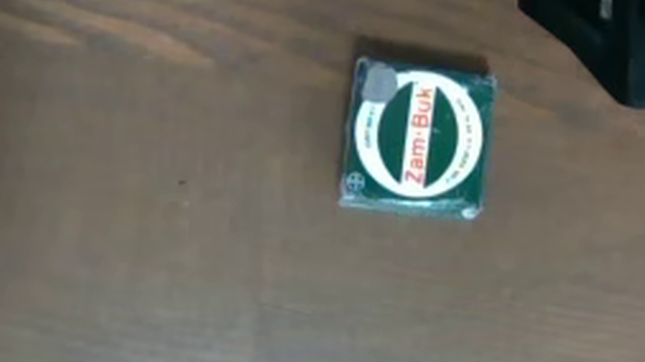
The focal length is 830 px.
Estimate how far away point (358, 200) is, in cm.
35.9
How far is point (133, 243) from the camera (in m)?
0.37
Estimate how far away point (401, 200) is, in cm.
35.9
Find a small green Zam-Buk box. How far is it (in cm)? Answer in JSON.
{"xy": [424, 108], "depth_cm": 36.3}
